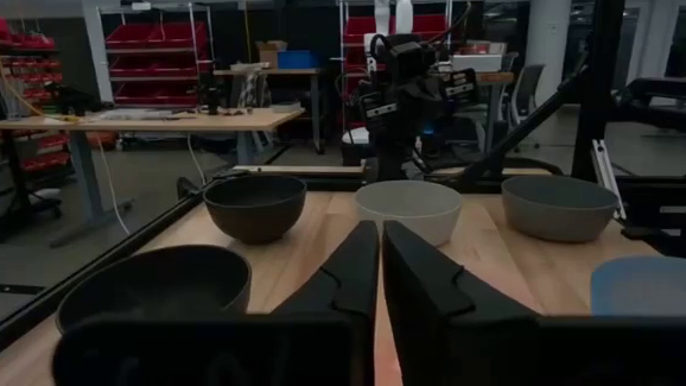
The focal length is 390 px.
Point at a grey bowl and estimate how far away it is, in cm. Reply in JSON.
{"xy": [567, 214], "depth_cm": 52.6}
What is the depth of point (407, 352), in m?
0.081
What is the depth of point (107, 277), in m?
0.354
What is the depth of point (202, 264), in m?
0.393
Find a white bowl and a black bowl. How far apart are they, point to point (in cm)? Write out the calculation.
White bowl: at (414, 202), depth ≈ 65.5 cm
Black bowl: at (177, 283), depth ≈ 38.8 cm
Gap across the image ≈ 29.2 cm
Depth gap = 65.5 − 38.8 = 26.7 cm
Straight-line distance = √(gap across the image² + depth gap²) = √(29.2² + 26.7²) = 39.6 cm
